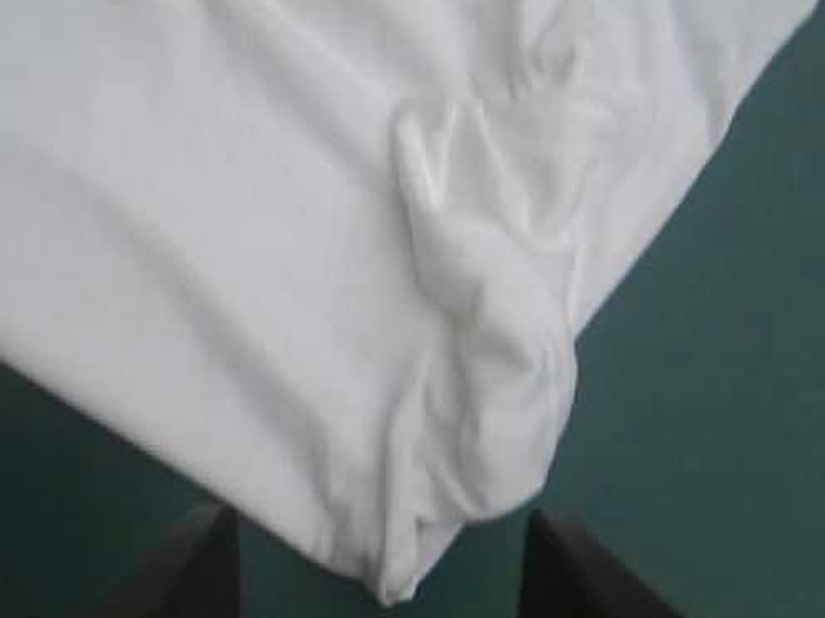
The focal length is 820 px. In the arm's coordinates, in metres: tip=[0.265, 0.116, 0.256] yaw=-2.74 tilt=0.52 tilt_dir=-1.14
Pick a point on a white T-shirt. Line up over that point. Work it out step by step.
White T-shirt: pixel (308, 236)
Spot straight below the gripper: (379, 522)
Gap right in the picture ≈ -0.028 m
Gap up in the picture ≈ 0.102 m
Picture right, in the arm's axes = (cos(yaw), sin(yaw)) = (cos(-2.74), sin(-2.74)) = (-0.920, -0.391)
Picture up, in the arm's axes = (-sin(yaw), cos(yaw)) = (0.391, -0.920)
Move = gap right × picture right + gap up × picture up = -0.028 × (-0.920, -0.391) + 0.102 × (0.391, -0.920) = (0.066, -0.083) m
New position = tip + move = (0.265, 0.116) + (0.066, -0.083) = (0.331, 0.033) m
Distance to move = √(0.066² + (-0.083)²) = 0.106 m
Lined up before moving (within 0.02 m)? 0.106 ≥ 0.02, so no
